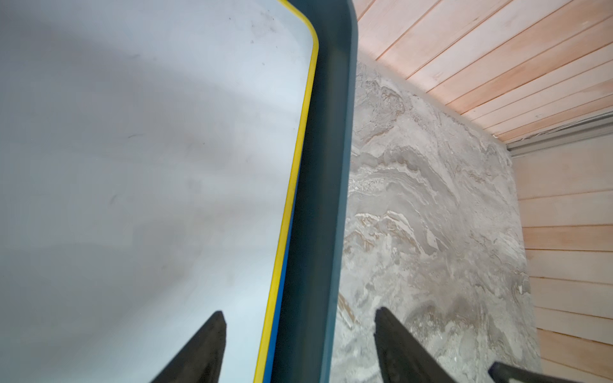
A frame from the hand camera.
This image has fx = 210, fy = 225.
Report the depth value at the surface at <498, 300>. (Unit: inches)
approx. 15.9 inches
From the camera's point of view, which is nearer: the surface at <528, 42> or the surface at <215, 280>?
the surface at <215, 280>
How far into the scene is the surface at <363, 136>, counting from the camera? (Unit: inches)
approx. 10.5 inches
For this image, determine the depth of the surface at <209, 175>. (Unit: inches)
approx. 4.8 inches
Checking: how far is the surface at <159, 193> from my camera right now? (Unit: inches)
approx. 4.3 inches
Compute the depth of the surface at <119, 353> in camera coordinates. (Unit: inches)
approx. 3.9 inches
